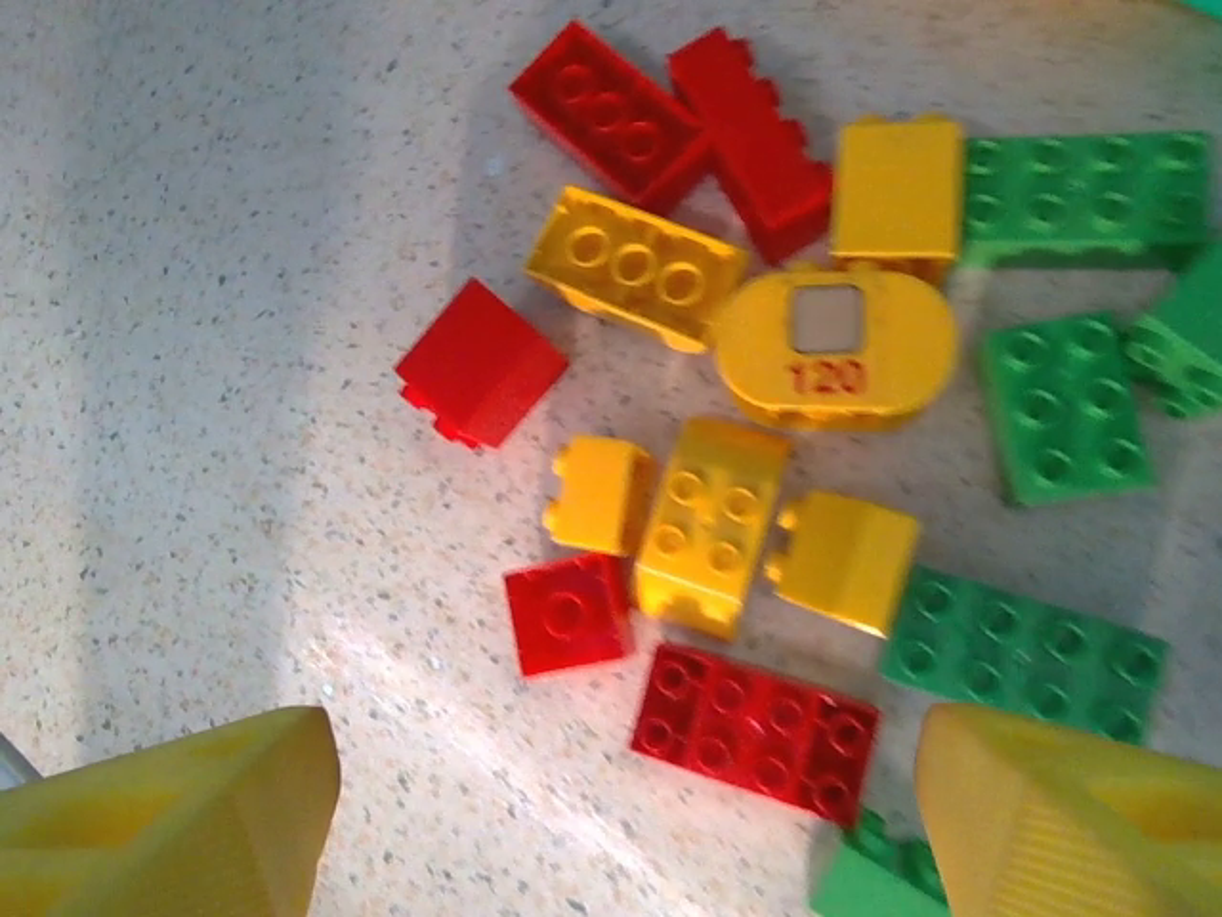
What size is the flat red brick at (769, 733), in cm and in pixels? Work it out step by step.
Real size ≈ 6.2 cm
Edges: (645, 690), (865, 768)
Size in the image = √((865 − 645)² + (768 − 690)²) = 233 px
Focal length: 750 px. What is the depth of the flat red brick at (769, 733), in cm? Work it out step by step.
Depth = focal length × real size ÷ size in the image = 750 × 6.2 ÷ 233 = 20.0 cm
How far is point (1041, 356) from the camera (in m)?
0.195
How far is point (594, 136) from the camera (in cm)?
23.8
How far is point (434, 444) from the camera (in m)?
0.259
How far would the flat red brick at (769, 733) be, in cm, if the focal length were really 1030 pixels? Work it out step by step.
Depth = focal length × real size ÷ size in the image = 1030 × 6.2 ÷ 233 = 27.4 cm
